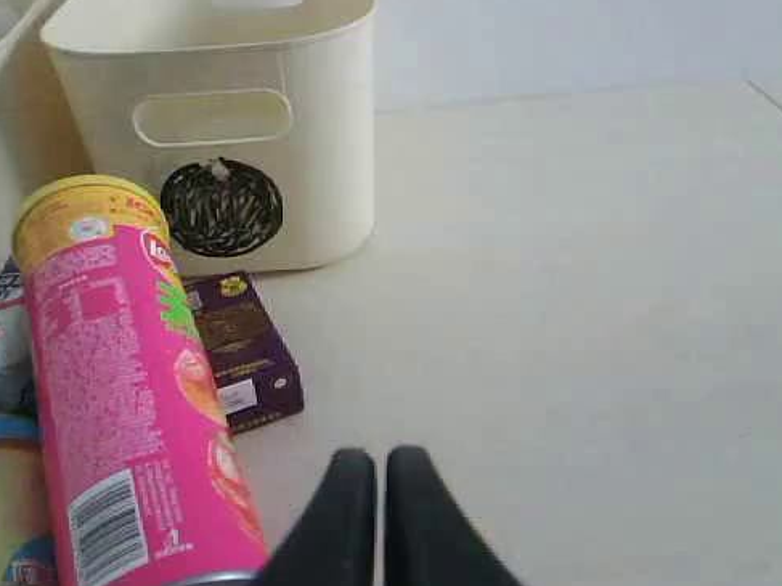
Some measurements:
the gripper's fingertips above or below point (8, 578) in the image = Above.
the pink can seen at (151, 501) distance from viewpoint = 0.247 metres.
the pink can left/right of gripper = Left.
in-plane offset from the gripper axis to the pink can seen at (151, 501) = 0.071 metres left / 0.076 metres down.
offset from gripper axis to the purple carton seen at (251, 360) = 0.061 metres left / 0.088 metres down.
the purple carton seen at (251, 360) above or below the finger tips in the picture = Above.
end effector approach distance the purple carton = 0.235 metres.
